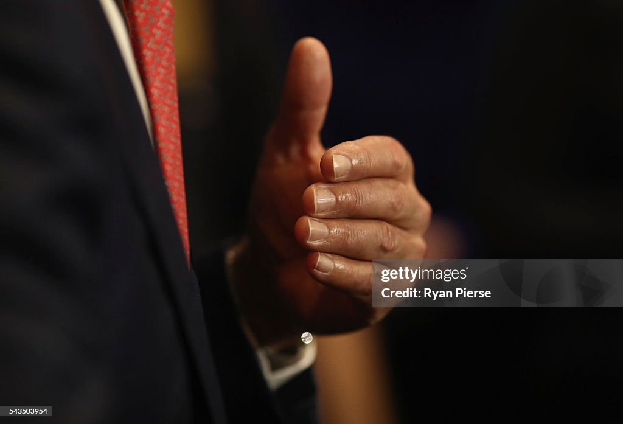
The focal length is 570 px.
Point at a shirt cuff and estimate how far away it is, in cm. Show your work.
Pixel: (272, 356)
Edge pixels: (225, 256), (293, 376)
Size in the image = √((293 − 225)² + (376 − 256)²) = 138 px
Physical size ≈ 7.5 cm
Depth = focal length × physical size / size in the image = 570 × 7.5 / 138 = 31.0 cm
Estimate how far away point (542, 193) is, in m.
0.249
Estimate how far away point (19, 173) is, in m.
0.165
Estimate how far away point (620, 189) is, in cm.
23.3
